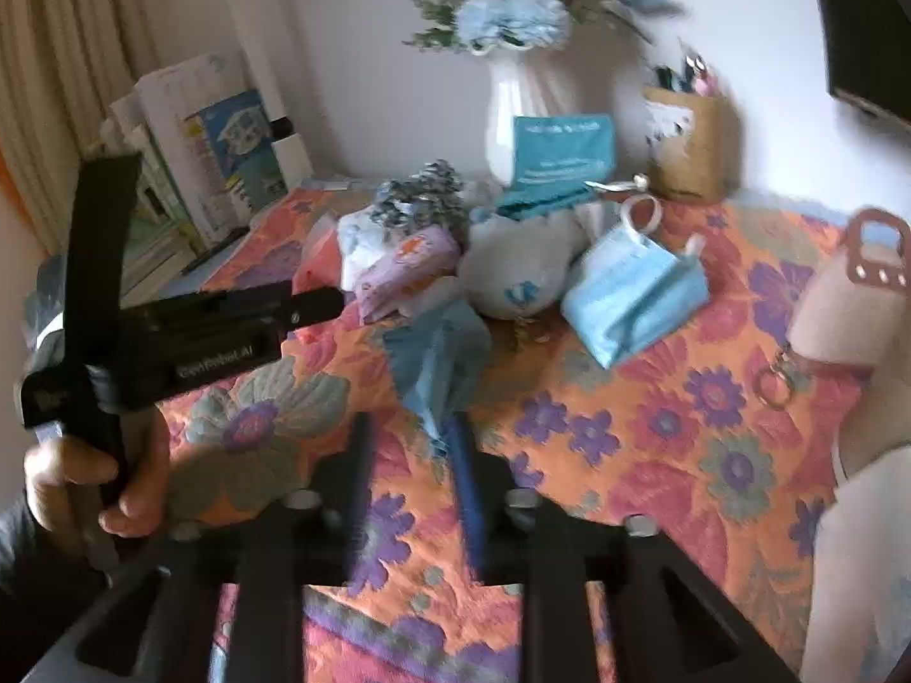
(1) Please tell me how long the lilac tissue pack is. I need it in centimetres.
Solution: 8.6
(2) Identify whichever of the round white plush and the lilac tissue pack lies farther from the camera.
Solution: lilac tissue pack
